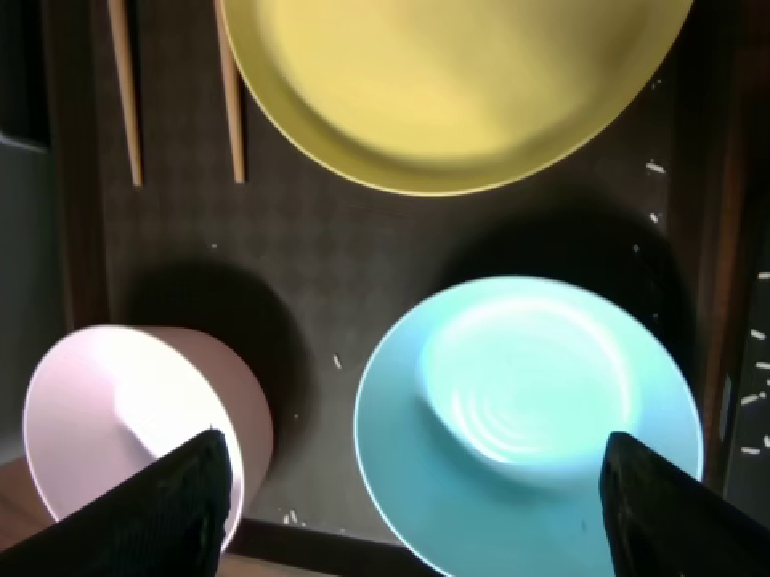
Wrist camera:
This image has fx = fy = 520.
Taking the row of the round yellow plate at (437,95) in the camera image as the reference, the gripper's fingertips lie below it.
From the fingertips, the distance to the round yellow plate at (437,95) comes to 0.167 metres.
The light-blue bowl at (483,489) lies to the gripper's right.
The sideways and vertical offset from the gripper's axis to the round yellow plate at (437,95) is 0.011 metres right and 0.054 metres up.
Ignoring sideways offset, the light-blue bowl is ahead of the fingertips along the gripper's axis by 0.098 metres.
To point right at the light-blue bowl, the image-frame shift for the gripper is down.
